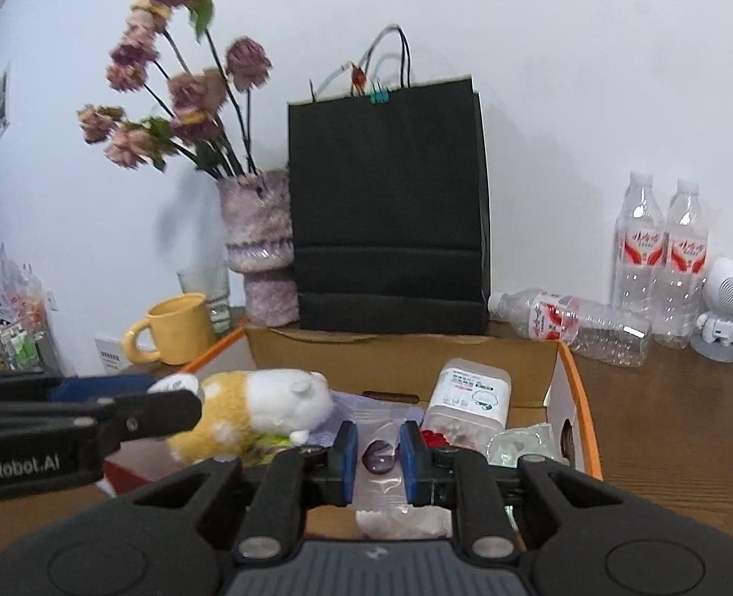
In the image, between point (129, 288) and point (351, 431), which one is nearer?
point (351, 431)

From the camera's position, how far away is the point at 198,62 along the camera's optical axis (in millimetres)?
635

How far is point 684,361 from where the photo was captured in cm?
38.3

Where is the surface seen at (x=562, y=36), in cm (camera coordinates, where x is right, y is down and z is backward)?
(25.6, -36.2, -40.3)

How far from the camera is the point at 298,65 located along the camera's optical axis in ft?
1.862

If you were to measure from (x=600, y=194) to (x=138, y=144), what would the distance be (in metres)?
0.642

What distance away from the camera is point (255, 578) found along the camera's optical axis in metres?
0.044

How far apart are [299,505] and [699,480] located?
1.088ft

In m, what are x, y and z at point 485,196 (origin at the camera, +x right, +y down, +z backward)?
(0.138, -0.121, -0.443)

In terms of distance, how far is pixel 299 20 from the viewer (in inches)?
21.16

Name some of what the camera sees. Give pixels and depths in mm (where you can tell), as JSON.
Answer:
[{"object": "box", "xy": [583, 412], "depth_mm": 219}, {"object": "white plastic bottle", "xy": [471, 393], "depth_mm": 304}, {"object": "yellow-and-white plush toy", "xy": [266, 406], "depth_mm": 289}, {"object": "small clear packet", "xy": [382, 460]}]

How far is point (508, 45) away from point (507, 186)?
206 mm

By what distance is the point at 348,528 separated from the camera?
0.743ft

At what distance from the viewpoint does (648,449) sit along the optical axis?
0.261 metres

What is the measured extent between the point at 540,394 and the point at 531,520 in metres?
0.298

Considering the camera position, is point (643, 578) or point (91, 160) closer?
point (643, 578)

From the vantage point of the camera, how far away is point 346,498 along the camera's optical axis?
8.6 cm

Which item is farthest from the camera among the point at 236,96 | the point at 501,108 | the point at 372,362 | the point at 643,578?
the point at 236,96
